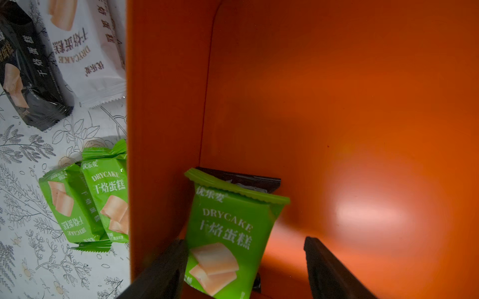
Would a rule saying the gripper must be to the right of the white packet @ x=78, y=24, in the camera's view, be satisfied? yes
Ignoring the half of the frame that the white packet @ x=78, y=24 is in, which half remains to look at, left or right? right
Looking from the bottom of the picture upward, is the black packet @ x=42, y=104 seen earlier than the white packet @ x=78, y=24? yes
